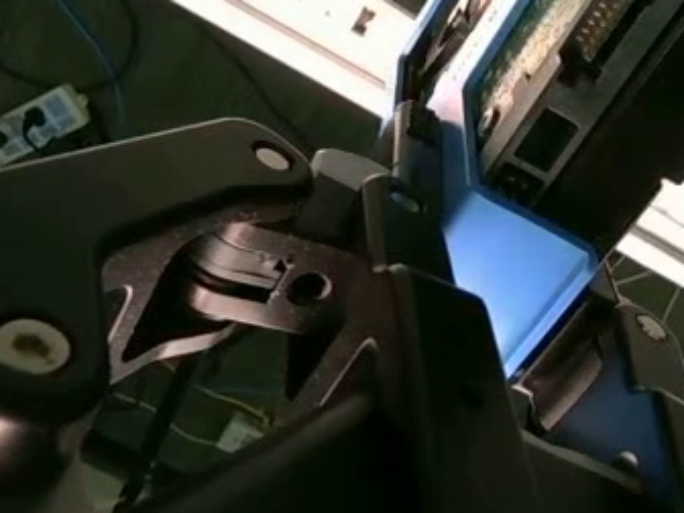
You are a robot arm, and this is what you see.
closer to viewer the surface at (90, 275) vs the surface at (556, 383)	The surface at (90, 275).
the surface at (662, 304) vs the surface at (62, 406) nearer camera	The surface at (62, 406).
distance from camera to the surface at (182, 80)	137.7 centimeters.
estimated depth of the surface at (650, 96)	11.3 centimeters.
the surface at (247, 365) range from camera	163.8 centimeters.
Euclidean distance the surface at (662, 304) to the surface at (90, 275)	157.2 centimeters.
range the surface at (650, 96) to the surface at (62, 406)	8.8 centimeters.
